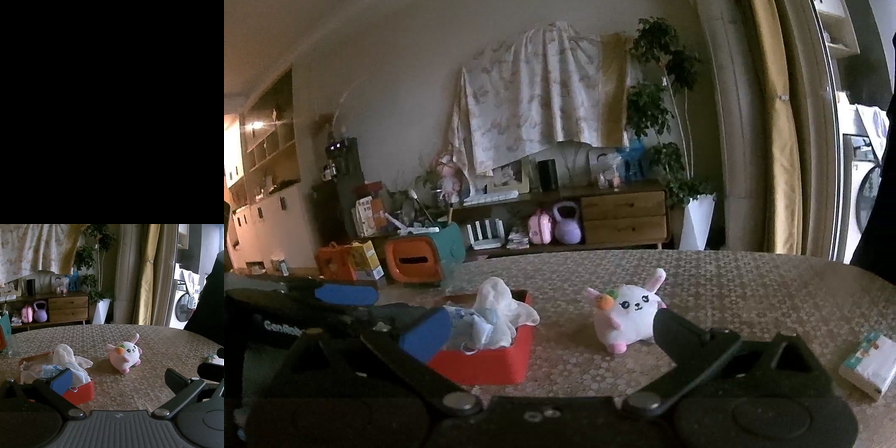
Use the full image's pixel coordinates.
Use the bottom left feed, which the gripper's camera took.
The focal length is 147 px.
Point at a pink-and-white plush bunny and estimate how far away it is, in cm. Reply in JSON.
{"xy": [126, 356], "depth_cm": 44.3}
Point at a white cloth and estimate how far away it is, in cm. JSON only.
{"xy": [65, 356], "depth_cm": 35.3}
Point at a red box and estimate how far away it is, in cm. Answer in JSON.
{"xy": [81, 393], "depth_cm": 31.9}
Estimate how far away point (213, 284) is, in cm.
85.2
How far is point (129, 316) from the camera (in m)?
2.001
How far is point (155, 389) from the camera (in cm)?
40.7
